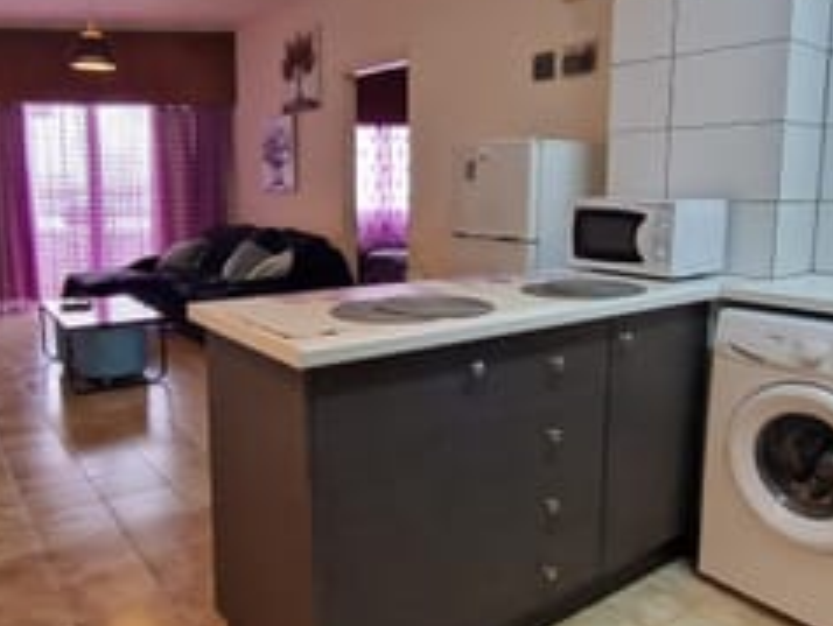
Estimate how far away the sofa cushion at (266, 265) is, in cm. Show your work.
Edges: (241, 278), (294, 259)
Real size ≈ 38.8 cm
Apparent size = √((294 - 241)² + (278 - 259)²) = 56 px
Focal length ≈ 770 px
Distance = focal length × real size / apparent size = 770 × 38.8 / 56 = 533.5 cm
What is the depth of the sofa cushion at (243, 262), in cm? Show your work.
Edges: (221, 278), (261, 245)
Real size ≈ 37.2 cm
Apparent size = √((261 - 221)² + (278 - 245)²) = 52 px
Distance = focal length × real size / apparent size = 770 × 37.2 / 52 = 550.8 cm
